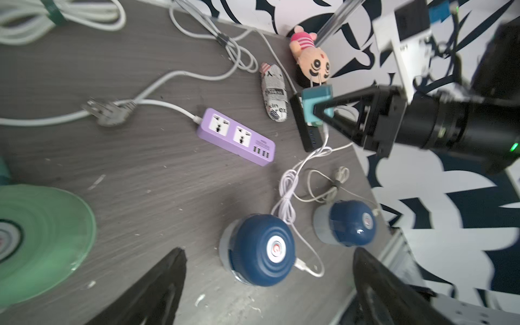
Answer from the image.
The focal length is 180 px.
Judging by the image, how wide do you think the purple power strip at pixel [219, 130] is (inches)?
2.2 in
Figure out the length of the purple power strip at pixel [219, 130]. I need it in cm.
15.9 cm
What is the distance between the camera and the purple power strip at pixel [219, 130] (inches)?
13.4 in
